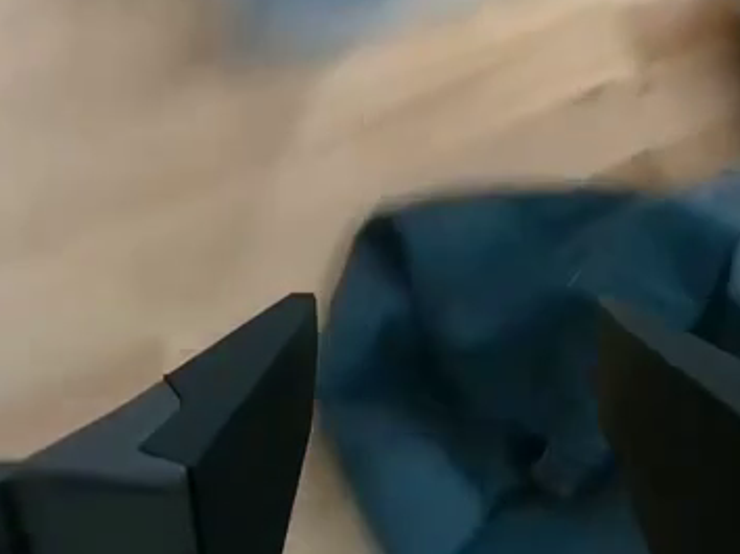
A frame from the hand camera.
### How far must the arm move sideways so the gripper is aligned with the dark blue cap at (502,333)? Write numbers in words.
Right: three centimetres

### Distance the end effector must still advance to draw level with the dark blue cap at (502,333)? Write numbers in words.
Thirteen centimetres

### Robot, how far up or down in your own frame do you need to shift to line up with the dark blue cap at (502,333)? Write numbers in words.
Down: eight centimetres

